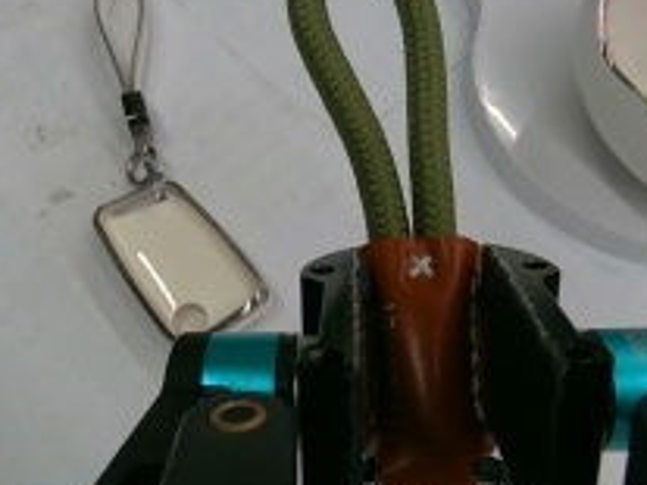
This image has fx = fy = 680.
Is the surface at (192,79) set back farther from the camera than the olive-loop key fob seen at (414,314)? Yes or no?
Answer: Yes.
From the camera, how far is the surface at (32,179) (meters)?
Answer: 0.272 meters.
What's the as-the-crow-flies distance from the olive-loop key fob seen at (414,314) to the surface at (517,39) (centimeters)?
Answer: 24.3 centimeters.
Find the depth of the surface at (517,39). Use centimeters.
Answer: 30.9 centimeters.
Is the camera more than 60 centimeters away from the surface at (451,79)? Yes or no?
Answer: No.
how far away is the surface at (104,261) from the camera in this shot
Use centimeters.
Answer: 25.8 centimeters.
